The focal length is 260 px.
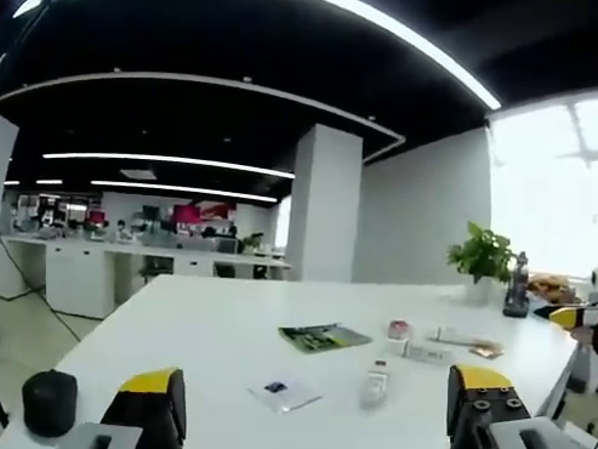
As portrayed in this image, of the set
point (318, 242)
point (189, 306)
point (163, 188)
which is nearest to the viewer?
point (189, 306)

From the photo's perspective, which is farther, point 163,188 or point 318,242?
point 163,188

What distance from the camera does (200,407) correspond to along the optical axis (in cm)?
19.9

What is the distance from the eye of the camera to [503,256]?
0.87 m

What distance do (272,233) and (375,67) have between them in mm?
4133

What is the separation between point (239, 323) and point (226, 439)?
0.35m

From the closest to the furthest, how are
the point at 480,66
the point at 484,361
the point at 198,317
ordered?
1. the point at 484,361
2. the point at 198,317
3. the point at 480,66

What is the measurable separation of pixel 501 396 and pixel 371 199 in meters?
4.31

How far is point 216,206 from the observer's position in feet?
18.03

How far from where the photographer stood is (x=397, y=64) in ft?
6.67

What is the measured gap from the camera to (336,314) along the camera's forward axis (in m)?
0.65

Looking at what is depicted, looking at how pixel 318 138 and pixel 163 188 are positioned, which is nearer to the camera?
pixel 318 138

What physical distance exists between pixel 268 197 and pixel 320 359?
5.37m

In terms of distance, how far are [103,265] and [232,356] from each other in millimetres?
2537

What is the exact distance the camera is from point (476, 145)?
232.2 centimetres

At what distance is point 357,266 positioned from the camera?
4.26 m

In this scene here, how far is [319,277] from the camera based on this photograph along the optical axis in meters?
3.07

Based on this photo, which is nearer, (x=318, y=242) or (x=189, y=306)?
(x=189, y=306)

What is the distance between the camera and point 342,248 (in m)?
3.19

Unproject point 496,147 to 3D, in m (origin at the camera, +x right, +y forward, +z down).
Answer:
(2.082, 2.067, -0.902)

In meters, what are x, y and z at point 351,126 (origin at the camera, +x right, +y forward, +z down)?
(0.691, 3.287, -1.344)

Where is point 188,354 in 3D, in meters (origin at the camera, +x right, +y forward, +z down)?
(-0.165, 0.316, 0.185)

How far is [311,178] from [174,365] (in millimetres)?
2950
